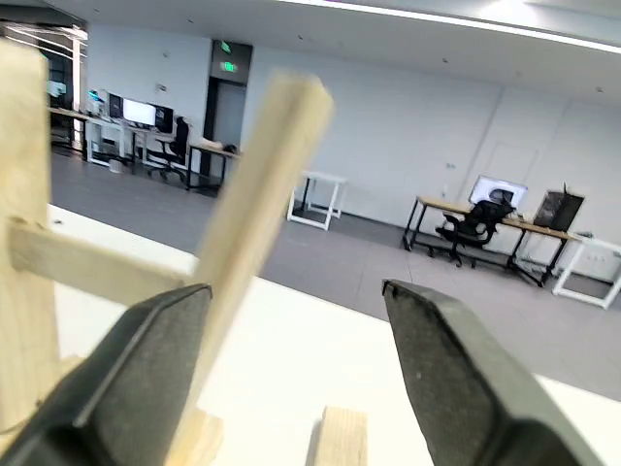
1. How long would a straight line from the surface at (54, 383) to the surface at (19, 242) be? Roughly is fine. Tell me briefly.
Roughly 10 centimeters.
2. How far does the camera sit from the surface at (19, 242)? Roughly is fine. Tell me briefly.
About 15 centimeters.
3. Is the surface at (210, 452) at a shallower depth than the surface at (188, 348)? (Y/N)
N.
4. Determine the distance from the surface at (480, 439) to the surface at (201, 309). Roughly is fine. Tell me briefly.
About 8 centimeters.
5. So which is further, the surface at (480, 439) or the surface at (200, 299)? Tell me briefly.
The surface at (200, 299), by depth.
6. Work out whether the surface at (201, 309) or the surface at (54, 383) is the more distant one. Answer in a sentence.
The surface at (54, 383) is the more distant one.
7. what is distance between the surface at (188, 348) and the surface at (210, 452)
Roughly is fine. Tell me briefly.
Straight line: 18 centimeters.
